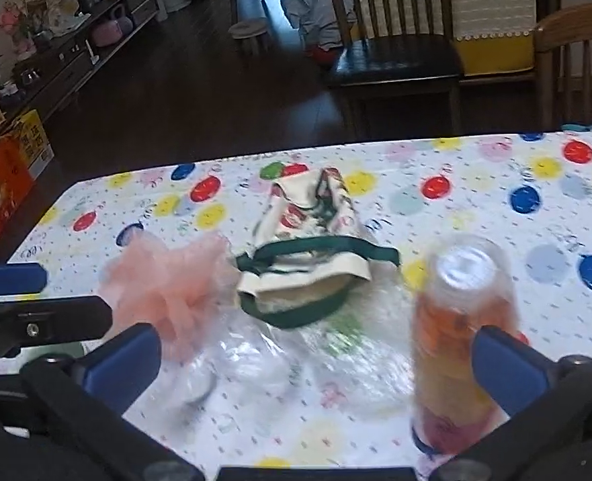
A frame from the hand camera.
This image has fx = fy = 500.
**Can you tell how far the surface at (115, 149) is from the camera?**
About 2.41m from the camera.

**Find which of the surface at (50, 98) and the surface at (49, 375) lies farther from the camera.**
The surface at (50, 98) is the more distant one.

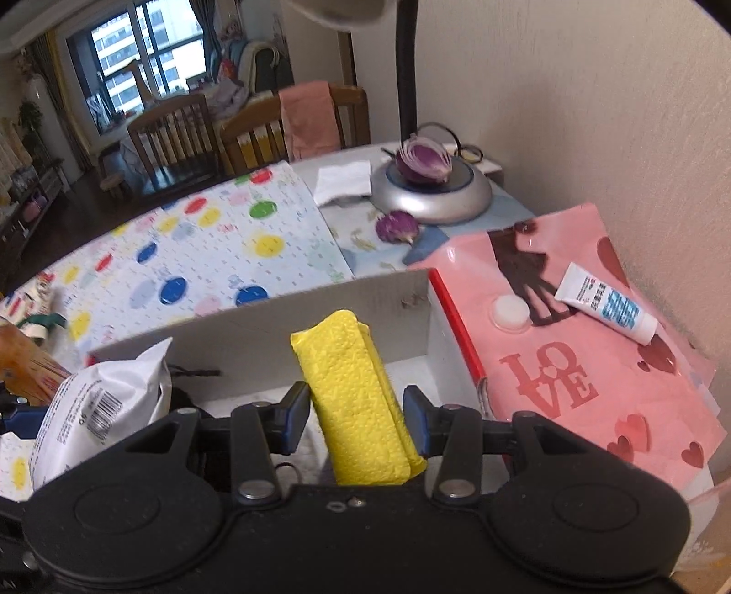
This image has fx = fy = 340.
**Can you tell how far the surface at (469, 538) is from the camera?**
About 0.05m from the camera.

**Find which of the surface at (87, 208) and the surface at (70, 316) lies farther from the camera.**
The surface at (87, 208) is the more distant one.

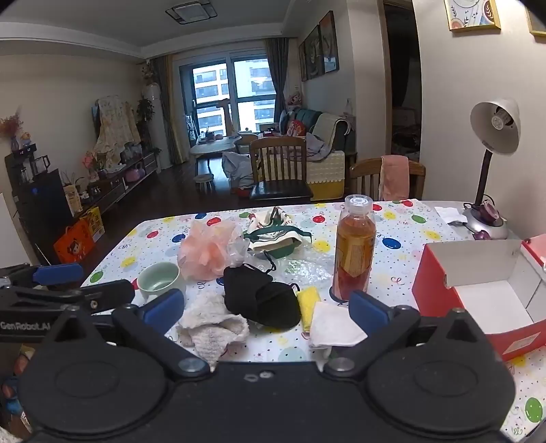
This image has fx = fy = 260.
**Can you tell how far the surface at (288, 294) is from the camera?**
About 0.39m from the camera.

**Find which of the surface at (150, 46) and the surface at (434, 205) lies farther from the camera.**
The surface at (150, 46) is the more distant one.

